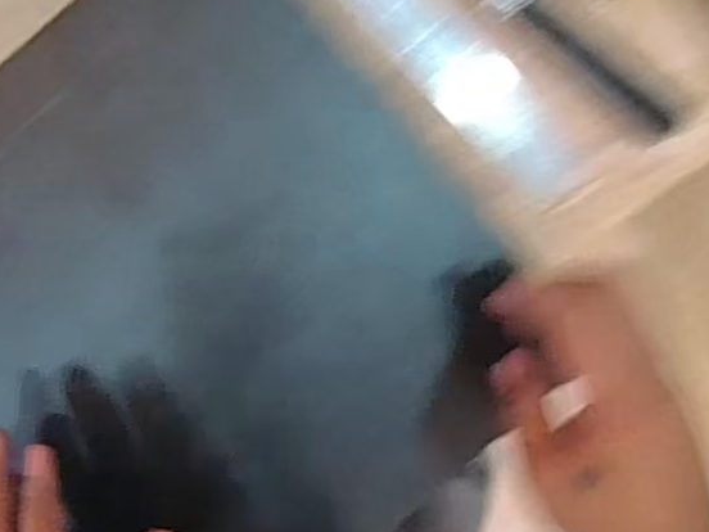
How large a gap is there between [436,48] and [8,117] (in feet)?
0.793

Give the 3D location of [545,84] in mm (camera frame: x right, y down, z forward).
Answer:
(107, -105, 438)

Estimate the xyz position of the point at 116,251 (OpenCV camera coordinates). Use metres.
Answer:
(-0.130, -0.008, 0.392)

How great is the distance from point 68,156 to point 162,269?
0.078 meters

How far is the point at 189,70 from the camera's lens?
37.9 centimetres

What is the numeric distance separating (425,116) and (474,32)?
0.054 metres

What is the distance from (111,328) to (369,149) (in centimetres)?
17.8

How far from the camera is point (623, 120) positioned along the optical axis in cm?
44.3

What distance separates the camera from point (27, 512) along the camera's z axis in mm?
335

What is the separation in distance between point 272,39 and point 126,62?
0.269 ft

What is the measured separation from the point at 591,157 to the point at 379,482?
0.223 m

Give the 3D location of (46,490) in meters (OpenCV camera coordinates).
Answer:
(-0.145, 0.105, 0.341)

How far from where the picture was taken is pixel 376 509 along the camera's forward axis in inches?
17.45

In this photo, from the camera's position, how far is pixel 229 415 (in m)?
0.426

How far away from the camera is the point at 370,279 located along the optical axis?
442 mm

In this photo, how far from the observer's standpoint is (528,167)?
0.446 m

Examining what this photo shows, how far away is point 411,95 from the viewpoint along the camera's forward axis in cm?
43.3

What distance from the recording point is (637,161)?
0.448 meters
